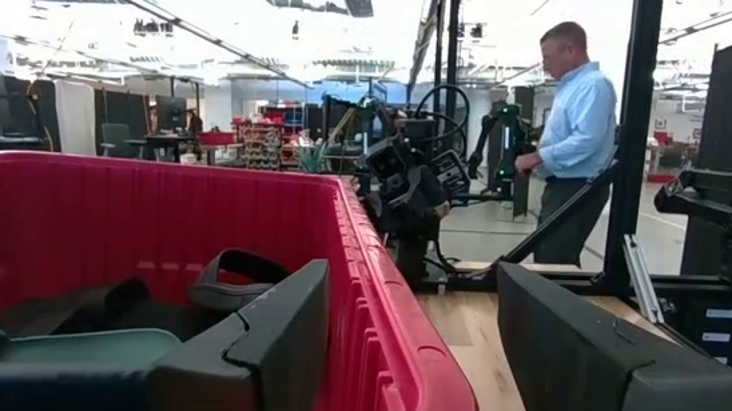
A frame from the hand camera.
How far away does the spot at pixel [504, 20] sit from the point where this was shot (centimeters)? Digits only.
538

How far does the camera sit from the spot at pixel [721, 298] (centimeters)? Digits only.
73

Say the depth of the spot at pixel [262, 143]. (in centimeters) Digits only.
612

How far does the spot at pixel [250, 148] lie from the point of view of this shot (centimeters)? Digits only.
613

